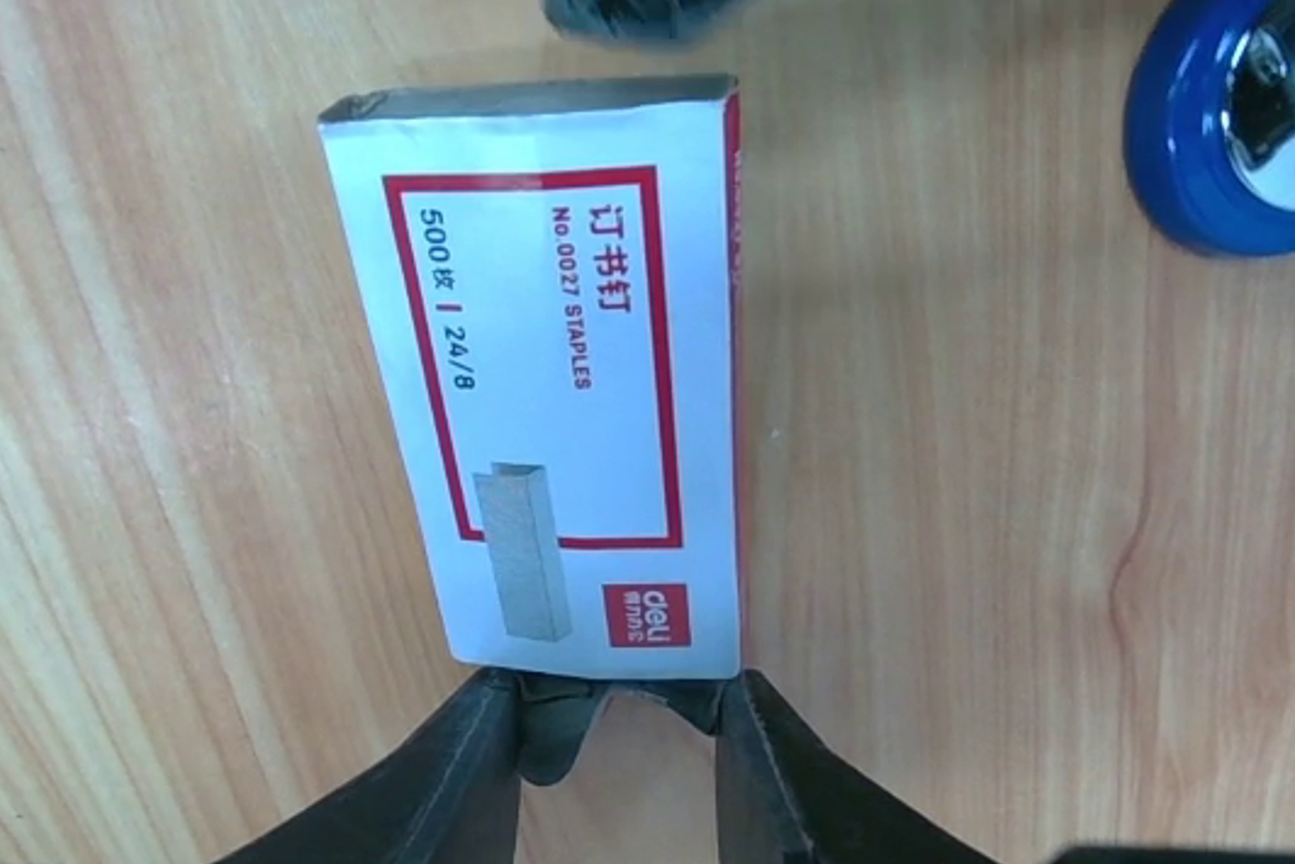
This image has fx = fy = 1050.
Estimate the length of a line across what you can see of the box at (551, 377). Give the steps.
Real size ≈ 3.7 cm
Endpoints: (382, 378), (732, 377)
Size in the image = √((732 − 382)² + (378 − 377)²) = 350 px
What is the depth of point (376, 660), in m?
0.148
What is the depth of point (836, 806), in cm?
9.2
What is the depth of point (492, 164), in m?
0.095
